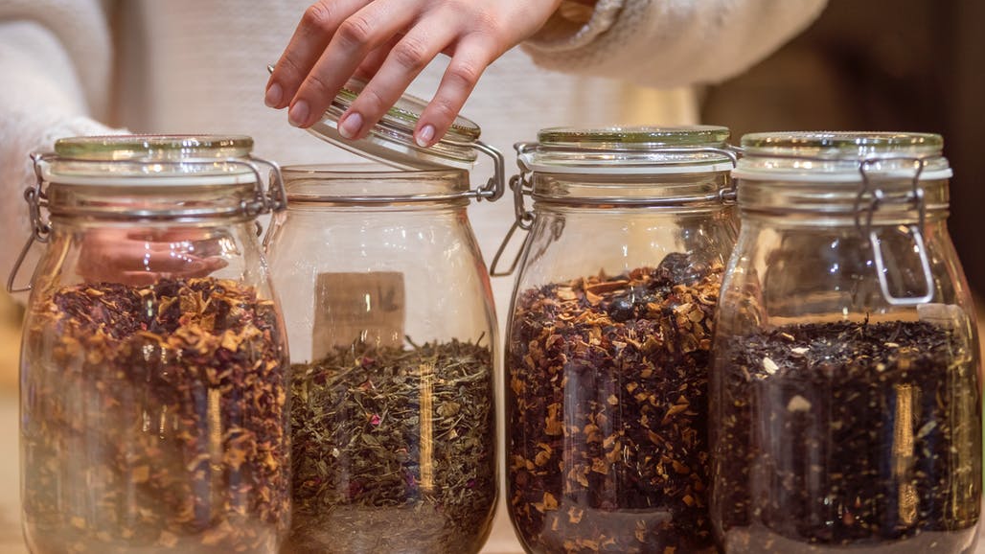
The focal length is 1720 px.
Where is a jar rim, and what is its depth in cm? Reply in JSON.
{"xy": [628, 150], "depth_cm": 80.2}
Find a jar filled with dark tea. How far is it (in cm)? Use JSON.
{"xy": [388, 342], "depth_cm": 82.1}
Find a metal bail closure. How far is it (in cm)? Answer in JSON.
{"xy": [250, 206], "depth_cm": 77.7}
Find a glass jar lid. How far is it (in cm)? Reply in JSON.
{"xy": [841, 157], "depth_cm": 74.1}
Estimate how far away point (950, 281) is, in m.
0.760
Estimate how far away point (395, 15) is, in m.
0.807
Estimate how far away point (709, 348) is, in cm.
79.8
